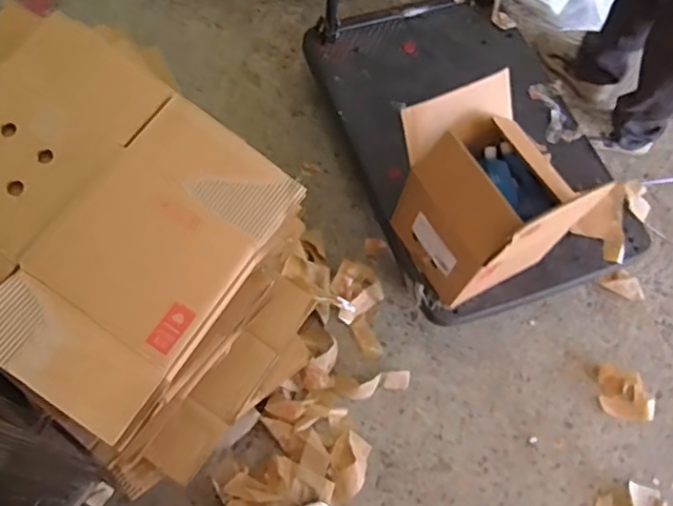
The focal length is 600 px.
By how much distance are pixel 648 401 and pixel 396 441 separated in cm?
59.3

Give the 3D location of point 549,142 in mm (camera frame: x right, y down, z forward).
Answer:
(523, -276, 1502)

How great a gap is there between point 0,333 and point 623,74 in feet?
5.358

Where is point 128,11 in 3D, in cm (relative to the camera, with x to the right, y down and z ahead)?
(-61.1, -70.8, 172.0)

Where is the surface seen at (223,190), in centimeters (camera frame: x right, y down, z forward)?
(-17.4, -9.7, 90.6)

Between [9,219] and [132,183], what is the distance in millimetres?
175

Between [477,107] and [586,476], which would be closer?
[477,107]

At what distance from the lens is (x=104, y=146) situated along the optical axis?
88.4 cm

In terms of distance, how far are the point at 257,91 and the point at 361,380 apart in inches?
32.79

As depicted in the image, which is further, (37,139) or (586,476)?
(586,476)

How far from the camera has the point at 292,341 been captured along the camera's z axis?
3.635 feet

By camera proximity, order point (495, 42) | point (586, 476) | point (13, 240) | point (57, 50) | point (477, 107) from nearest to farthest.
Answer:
point (13, 240), point (57, 50), point (477, 107), point (586, 476), point (495, 42)

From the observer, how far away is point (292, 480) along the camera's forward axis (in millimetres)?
1264

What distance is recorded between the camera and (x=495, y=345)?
4.840 ft

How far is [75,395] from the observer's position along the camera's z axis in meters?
0.799

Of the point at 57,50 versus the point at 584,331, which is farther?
the point at 584,331

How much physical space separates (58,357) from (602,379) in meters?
1.189

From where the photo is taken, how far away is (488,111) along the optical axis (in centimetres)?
115.8

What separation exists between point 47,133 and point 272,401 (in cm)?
72.9

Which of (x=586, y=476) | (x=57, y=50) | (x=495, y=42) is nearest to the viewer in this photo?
(x=57, y=50)

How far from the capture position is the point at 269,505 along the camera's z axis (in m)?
1.252

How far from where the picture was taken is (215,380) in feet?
3.434

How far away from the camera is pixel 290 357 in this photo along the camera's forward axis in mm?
1107
